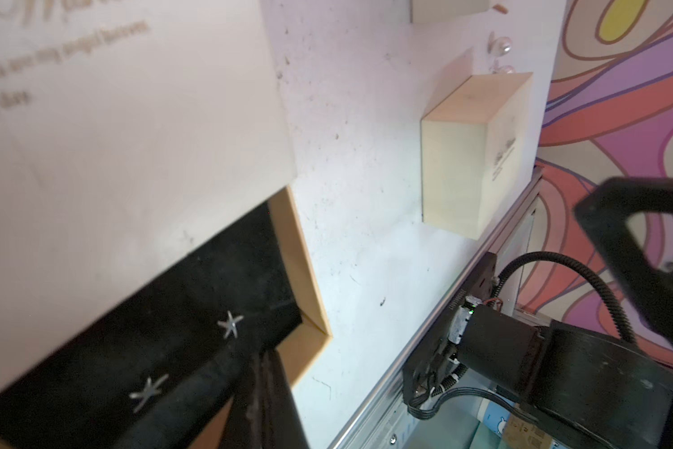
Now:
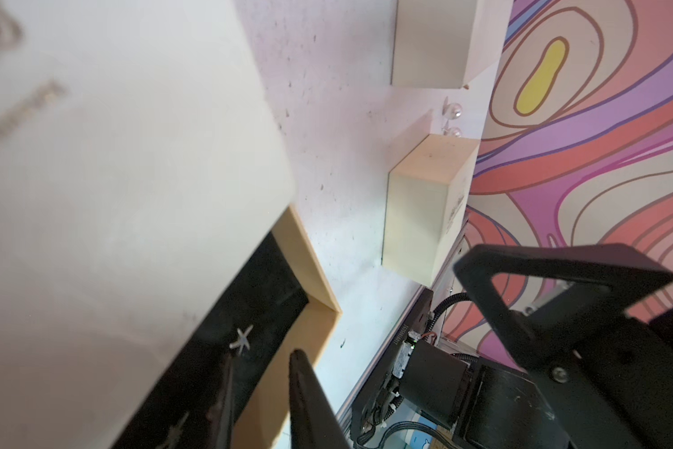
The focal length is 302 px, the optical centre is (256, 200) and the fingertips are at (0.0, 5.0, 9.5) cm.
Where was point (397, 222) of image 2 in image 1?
[435, 173]
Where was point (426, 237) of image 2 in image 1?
[468, 186]
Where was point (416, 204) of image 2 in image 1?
[453, 151]
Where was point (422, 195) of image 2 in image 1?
[459, 140]
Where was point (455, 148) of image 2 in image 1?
[499, 85]
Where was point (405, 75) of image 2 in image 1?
[425, 9]
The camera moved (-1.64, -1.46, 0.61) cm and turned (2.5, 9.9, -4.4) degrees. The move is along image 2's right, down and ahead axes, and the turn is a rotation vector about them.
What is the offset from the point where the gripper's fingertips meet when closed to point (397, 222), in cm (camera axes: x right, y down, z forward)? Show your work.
Same point in image 1: (435, 173)
Lens distortion: small
Corrected for the turn = (435, 173) rotated by (-2.5, -9.9, 4.4) degrees = (371, 199)
Shift in x = 371 − 397 = -26 px
Pixels from centre = 371 − 256 = 115 px
Depth = (focal length × move right − pixels from centre × move ahead) ÷ shift = (302 × (-1.64) − 115 × 0.61) ÷ (-26) = (-495.28 − 70.15) ÷ (-26) = -565.43 ÷ (-26) = 21.7 cm
Right of the camera = (x − centre x) × depth ÷ focal length = (397 − 256) × 21.7 ÷ 302 = 10.1 cm
Down from the camera = (y − centre y) × depth ÷ focal length = (222 − 200) × 21.7 ÷ 302 = 1.6 cm
Offset = (right, down, depth) − fingertips = (10.1, 1.6, 21.7) − (0.0, 5.0, 9.5) = (10.1, -3.4, 12.2) cm
Between the fingers? no
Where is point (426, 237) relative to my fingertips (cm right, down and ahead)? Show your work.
Same point in image 1: (468, 186)
Lens distortion: small
Corrected for the turn = (468, 186) rotated by (-2.5, -9.9, 4.4) degrees = (398, 213)
Shift in x = 398 − 426 = -28 px
Pixels from centre = 398 − 256 = 142 px
Depth = (focal length × move right − pixels from centre × move ahead) ÷ shift = (302 × (-1.64) − 142 × 0.61) ÷ (-28) = (-495.28 − 86.62) ÷ (-28) = -581.9 ÷ (-28) = 20.8 cm
Right of the camera = (x − centre x) × depth ÷ focal length = (426 − 256) × 20.8 ÷ 302 = 11.7 cm
Down from the camera = (y − centre y) × depth ÷ focal length = (237 − 200) × 20.8 ÷ 302 = 2.5 cm
Offset = (right, down, depth) − fingertips = (11.7, 2.5, 20.8) − (0.0, 5.0, 9.5) = (11.7, -2.5, 11.3) cm
Between the fingers? no
